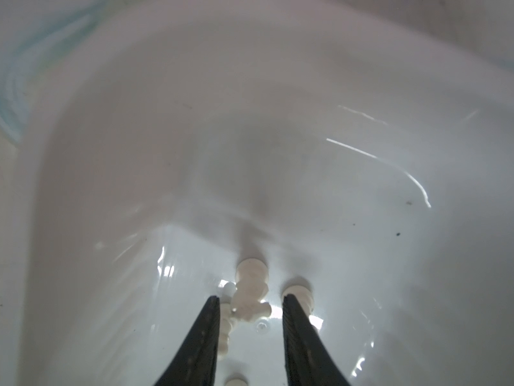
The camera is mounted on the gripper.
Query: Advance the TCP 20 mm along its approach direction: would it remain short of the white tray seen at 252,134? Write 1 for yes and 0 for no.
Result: 1
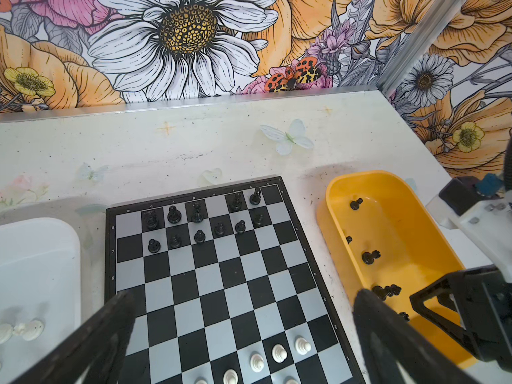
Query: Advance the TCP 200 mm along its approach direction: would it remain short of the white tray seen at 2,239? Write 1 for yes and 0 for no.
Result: 0
